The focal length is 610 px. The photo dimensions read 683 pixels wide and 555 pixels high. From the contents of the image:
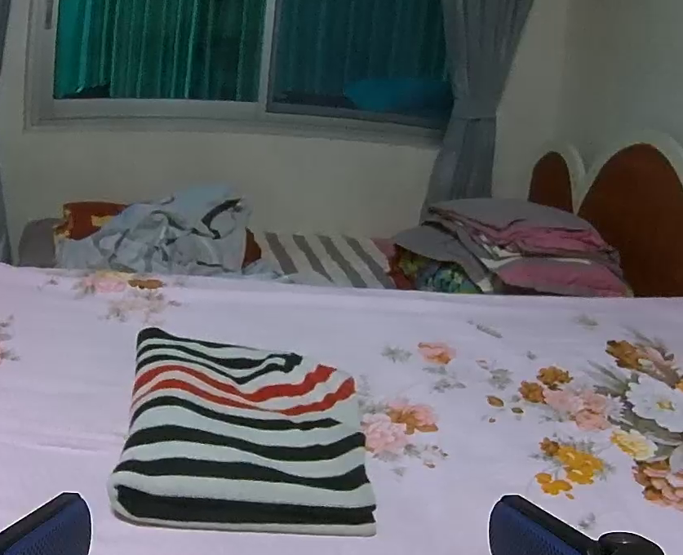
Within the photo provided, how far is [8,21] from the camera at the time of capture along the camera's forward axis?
5.983 ft

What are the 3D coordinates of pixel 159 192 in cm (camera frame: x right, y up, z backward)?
(-65.9, 32.2, -216.4)

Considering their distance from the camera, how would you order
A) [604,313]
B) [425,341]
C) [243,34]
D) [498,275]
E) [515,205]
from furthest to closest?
[243,34] > [515,205] > [498,275] > [604,313] > [425,341]

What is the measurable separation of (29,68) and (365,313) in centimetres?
173.6

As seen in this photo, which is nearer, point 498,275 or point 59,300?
point 59,300

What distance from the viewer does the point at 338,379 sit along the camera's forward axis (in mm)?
646

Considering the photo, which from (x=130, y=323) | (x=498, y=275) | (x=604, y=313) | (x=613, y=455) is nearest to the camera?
(x=613, y=455)

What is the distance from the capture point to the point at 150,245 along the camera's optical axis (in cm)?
161.7

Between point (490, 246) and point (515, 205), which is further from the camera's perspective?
point (515, 205)

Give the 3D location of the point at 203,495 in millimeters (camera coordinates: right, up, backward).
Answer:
(-105, -167, -440)

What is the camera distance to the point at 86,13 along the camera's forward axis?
6.460 feet

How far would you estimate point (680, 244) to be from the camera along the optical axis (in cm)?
166.3

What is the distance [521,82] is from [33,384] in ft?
7.572

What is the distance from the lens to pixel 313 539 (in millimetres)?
453

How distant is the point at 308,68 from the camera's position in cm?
226.5

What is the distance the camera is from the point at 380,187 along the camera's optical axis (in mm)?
2396

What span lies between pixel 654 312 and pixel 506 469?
2.281 ft

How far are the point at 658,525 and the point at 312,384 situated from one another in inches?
15.43

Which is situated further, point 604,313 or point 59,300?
point 604,313

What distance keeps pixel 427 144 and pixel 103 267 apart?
1421 millimetres

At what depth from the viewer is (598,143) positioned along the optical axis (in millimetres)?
2159

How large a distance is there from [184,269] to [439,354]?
1.007 metres

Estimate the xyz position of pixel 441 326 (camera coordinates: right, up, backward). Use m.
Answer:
(0.151, -0.072, -0.917)
